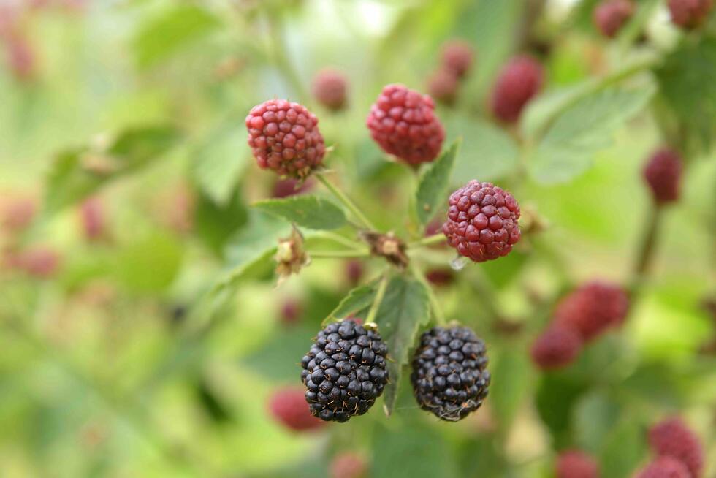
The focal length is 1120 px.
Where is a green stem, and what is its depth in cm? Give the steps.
Pixel: (429, 294)
Edge pixels: (412, 261), (444, 324)
Size in pixels = √((444 - 412)² + (324 - 261)²) = 71 px
Actual size ≈ 1.7 cm
Distance = focal length · actual size / size in pixels = 1120 · 1.7 / 71 = 26.8 cm
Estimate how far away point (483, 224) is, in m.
0.244
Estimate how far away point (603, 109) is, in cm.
31.4
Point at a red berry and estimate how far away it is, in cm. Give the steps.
Pixel: (406, 125)
Edge pixels: (380, 94), (435, 158)
Size in pixels = √((435 - 380)² + (158 - 94)²) = 84 px
Actual size ≈ 2.1 cm
Distance = focal length · actual size / size in pixels = 1120 · 2.1 / 84 = 28.0 cm
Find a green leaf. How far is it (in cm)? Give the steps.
Pixel: (400, 327)
Edge pixels: (389, 414), (408, 278)
Size in pixels = √((408 - 389)² + (414 - 278)²) = 137 px
Actual size ≈ 3.3 cm
Distance = focal length · actual size / size in pixels = 1120 · 3.3 / 137 = 27.0 cm
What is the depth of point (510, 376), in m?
0.370
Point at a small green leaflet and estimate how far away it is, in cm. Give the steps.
Pixel: (305, 211)
Edge pixels: (253, 203), (345, 218)
Size in pixels = √((345 - 253)² + (218 - 203)²) = 93 px
Actual size ≈ 2.3 cm
Distance = focal length · actual size / size in pixels = 1120 · 2.3 / 93 = 27.7 cm
